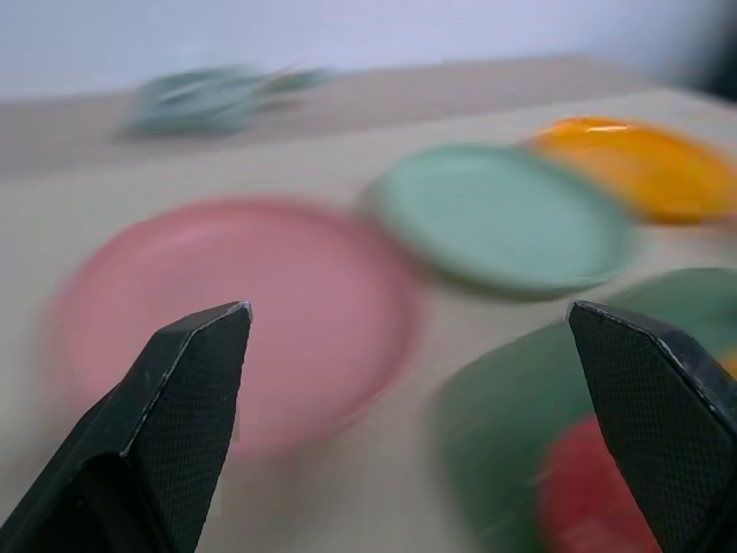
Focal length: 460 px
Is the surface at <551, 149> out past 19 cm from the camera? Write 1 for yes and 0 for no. 1
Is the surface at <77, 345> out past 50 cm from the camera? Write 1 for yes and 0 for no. 0
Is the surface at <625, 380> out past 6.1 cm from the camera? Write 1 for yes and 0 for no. 1
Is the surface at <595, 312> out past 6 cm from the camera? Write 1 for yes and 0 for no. 1
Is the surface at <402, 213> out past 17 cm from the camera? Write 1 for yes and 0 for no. 1
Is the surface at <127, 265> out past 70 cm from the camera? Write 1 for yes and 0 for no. 0
